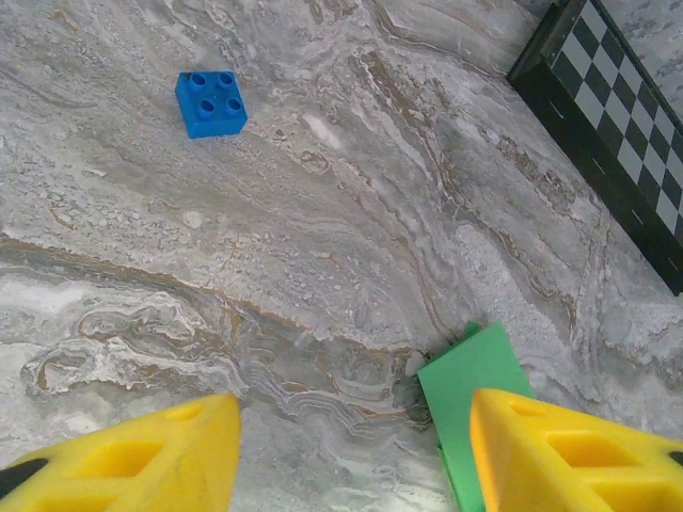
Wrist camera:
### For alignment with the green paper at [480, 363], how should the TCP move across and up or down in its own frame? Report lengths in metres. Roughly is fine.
right: 0.10 metres, down: 0.13 metres

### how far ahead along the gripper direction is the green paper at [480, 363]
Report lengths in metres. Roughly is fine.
0.18 metres

